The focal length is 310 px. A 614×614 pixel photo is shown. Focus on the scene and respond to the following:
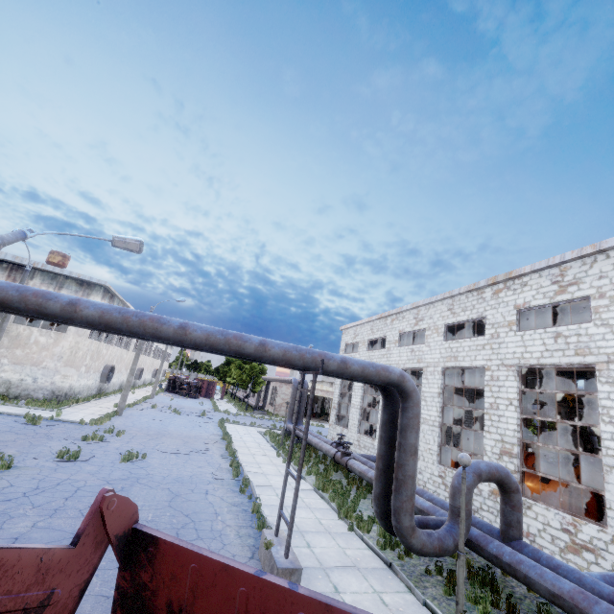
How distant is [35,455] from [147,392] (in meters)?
37.3

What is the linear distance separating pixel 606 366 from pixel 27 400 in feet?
105

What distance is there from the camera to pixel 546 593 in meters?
6.81

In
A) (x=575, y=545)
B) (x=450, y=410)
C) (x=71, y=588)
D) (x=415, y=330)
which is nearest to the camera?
(x=71, y=588)

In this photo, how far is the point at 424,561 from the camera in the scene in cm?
927

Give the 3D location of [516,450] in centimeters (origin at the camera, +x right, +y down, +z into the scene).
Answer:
(856, 586, 1254)

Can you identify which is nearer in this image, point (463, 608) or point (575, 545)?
point (463, 608)

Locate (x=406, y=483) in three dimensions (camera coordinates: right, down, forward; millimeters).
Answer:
(2590, 4592, 8008)

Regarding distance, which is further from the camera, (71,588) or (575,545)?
(575,545)

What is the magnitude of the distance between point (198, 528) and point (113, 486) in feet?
13.1

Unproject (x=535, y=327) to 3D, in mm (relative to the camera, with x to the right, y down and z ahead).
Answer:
(16048, 1447, 21531)

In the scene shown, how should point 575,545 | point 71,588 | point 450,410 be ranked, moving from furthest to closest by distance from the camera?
point 450,410, point 575,545, point 71,588

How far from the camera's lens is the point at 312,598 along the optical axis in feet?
7.50

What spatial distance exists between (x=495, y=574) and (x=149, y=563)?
11.3 metres

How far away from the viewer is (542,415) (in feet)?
95.4

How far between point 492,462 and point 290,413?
2080 cm

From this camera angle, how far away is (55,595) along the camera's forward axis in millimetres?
2256

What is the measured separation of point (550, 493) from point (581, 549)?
4.21 meters

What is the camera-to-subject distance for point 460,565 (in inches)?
277

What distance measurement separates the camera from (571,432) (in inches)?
636

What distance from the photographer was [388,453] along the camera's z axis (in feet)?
29.6

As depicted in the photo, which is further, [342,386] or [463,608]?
[342,386]

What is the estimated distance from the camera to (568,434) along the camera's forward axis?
1625 cm
